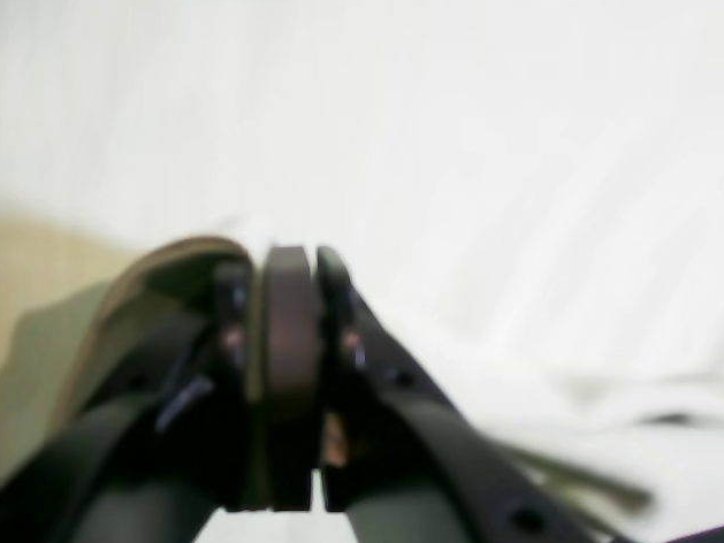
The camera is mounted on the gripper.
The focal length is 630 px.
How far are the T-shirt near [449, 104] and the point at [452, 284] from each other? Use cm.
The distance is about 5.4 cm.

What's the camera depth reading for the T-shirt near [449, 104]? Use cm.
Its depth is about 19.5 cm.

I'm trying to figure out if the point at [182, 230] or the point at [588, 266] is closer to the camera. Which?
The closer one is the point at [182, 230].

If you measured from the camera, how much farther would the point at [474, 2] be than the point at [495, 541]? Use cm.
It's 14.3 cm deeper.

If I'm looking through this camera, how far away is the point at [452, 284]? Use cm.
The depth is 19.1 cm.

What's the camera depth reading for the point at [678, 399]? Use cm.
The camera is 23.9 cm from the point at [678, 399].

Say how far the point at [302, 119] is from the point at [588, 266]. Use cm.
Best guess: 11.3 cm.

At what distance from the camera does the point at [302, 119] appear? Use cm.
It's about 16.7 cm away.

